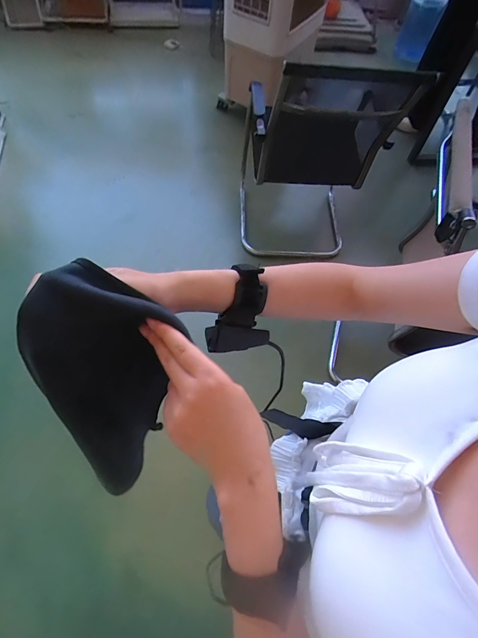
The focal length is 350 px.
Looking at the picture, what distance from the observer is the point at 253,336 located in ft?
1.277

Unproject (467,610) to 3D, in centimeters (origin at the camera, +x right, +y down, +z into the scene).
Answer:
(10.0, 12.7, 15.2)

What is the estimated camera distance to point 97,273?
0.940 feet

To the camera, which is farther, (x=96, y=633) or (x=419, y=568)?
(x=96, y=633)

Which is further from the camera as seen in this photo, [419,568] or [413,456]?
[413,456]

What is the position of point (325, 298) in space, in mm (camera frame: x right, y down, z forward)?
(93, -22, 372)

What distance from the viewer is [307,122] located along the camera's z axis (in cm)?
109.3

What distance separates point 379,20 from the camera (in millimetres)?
1778

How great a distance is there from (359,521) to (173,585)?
1.038 meters

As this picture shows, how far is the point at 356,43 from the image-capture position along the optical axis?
1902 mm

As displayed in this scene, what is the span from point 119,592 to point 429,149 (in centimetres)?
226.0

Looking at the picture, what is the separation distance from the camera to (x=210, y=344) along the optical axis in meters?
0.374

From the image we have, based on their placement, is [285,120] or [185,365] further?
[285,120]

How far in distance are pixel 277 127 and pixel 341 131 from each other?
20.8 cm

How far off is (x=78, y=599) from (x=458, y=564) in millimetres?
1241

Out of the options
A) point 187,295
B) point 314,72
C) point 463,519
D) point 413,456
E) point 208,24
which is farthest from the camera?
point 208,24

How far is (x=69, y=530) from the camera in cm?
108.4

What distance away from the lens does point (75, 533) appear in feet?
3.535

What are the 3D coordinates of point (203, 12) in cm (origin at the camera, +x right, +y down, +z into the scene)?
(-21.2, -184.8, 209.4)

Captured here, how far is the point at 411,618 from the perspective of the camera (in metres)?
0.167

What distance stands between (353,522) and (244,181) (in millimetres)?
1712

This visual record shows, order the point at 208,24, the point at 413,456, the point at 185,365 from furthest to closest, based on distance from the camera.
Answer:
the point at 208,24, the point at 185,365, the point at 413,456

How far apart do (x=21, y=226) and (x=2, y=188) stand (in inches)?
11.62
